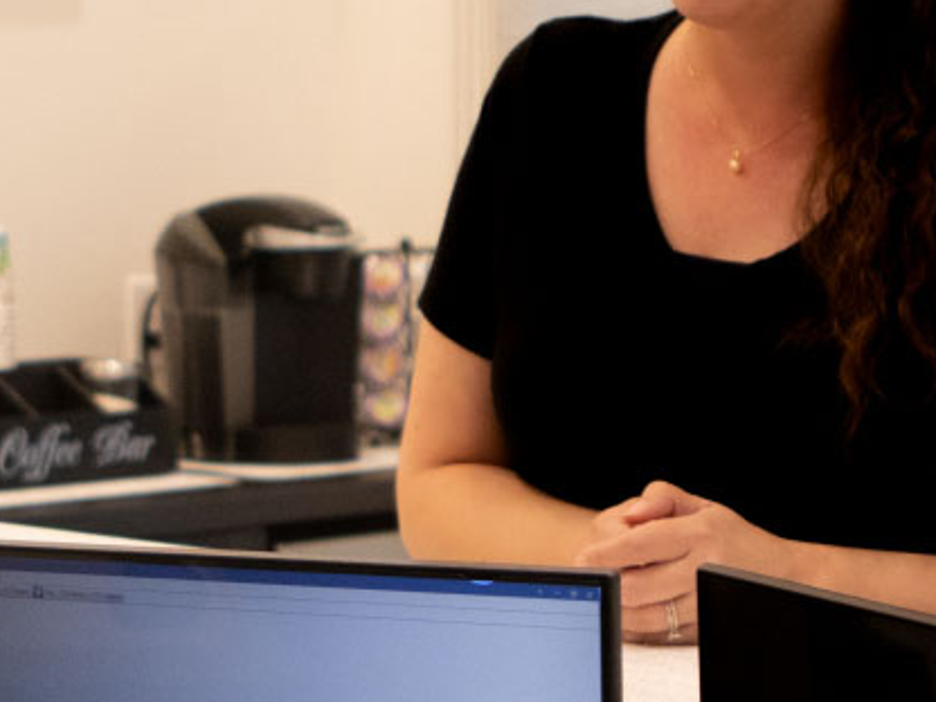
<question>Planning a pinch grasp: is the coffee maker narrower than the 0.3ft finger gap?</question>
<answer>no</answer>
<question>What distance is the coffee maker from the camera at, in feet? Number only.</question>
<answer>15.4</answer>
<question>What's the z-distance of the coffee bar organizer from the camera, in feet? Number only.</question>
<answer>14.5</answer>
